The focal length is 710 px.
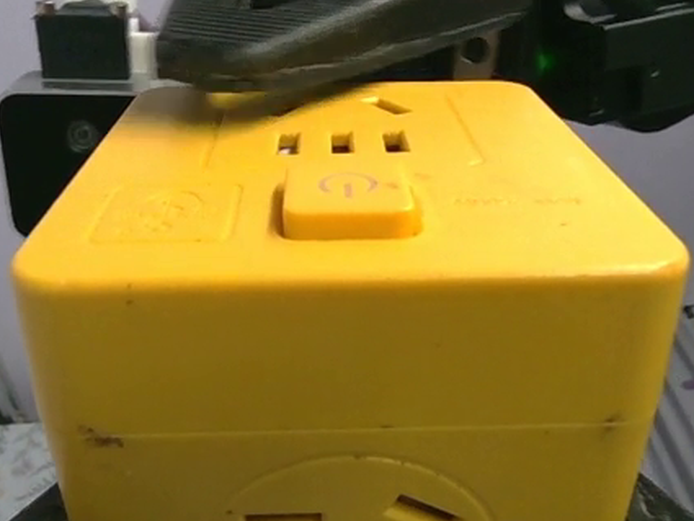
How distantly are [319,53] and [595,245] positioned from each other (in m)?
0.046

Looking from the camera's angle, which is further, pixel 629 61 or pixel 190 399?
pixel 629 61

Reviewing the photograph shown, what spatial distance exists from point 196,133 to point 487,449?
50 millimetres

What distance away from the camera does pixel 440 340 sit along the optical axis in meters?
0.060

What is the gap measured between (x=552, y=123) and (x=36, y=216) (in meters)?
0.147

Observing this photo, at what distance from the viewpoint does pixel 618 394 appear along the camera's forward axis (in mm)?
64

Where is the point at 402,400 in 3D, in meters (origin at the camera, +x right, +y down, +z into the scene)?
(0.005, 0.012, 0.063)

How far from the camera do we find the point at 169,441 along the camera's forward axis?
65mm

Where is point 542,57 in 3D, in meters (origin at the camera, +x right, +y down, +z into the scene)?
(0.066, -0.068, 0.237)

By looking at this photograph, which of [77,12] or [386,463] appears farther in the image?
[77,12]

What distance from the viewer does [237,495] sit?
0.068m

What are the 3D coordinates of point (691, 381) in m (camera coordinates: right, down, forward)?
(0.314, 0.110, 0.649)

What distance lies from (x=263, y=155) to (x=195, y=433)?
31 mm

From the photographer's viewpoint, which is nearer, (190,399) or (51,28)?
(190,399)

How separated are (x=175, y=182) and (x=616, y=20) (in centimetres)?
19.5

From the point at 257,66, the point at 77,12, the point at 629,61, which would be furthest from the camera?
the point at 629,61

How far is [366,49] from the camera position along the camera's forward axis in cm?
9.7

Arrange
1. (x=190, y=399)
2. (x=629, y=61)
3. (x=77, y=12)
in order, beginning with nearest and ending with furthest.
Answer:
1. (x=190, y=399)
2. (x=77, y=12)
3. (x=629, y=61)

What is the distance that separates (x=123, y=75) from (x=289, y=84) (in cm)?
10.2

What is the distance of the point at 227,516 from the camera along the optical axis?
0.228ft

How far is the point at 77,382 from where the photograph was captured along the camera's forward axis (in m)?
0.061

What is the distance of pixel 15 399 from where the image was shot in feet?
2.833

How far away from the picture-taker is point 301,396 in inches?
2.47
